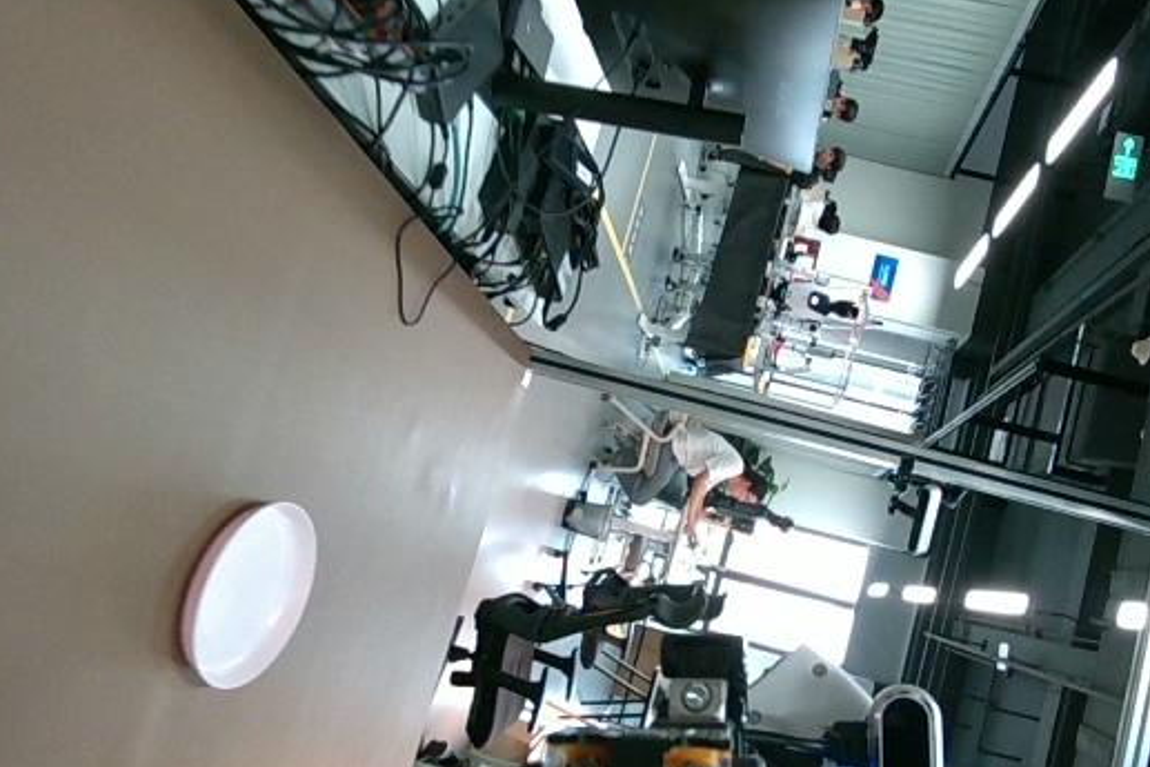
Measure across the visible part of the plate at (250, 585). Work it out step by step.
Physical span: about 18.3 cm
Edges: (204, 680), (293, 503)
Apparent span = sqrt((293 - 204)^2 + (680 - 503)^2) = 198 px
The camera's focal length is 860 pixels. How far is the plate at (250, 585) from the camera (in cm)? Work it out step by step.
Distance = focal length * physical span / apparent span = 860 * 18.3 / 198 = 79.5 cm
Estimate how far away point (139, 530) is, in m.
0.670
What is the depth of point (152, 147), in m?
0.585
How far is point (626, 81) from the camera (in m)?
1.176
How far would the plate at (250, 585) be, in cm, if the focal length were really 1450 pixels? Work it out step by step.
Distance = focal length * physical span / apparent span = 1450 * 18.3 / 198 = 134.0 cm
